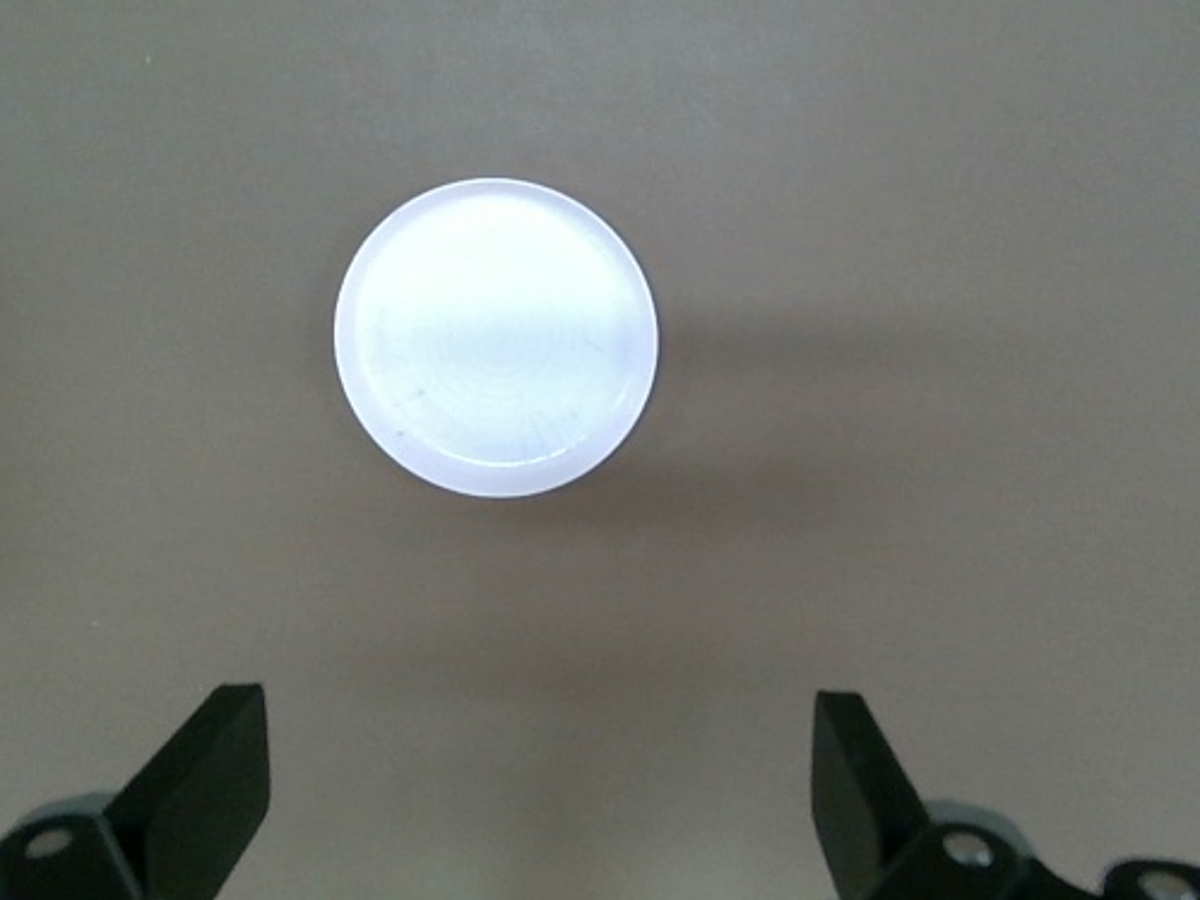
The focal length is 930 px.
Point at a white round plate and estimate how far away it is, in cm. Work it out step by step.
Location: (494, 335)
Edge pixels: (424, 193), (568, 482)
Apparent size = sqrt((568 - 424)^2 + (482 - 193)^2) = 323 px
Real size: about 18.5 cm
Distance from the camera = focal length * real size / apparent size = 930 * 18.5 / 323 = 53.3 cm
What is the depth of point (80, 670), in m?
0.59
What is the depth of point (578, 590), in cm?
57.8
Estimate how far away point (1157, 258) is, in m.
0.53
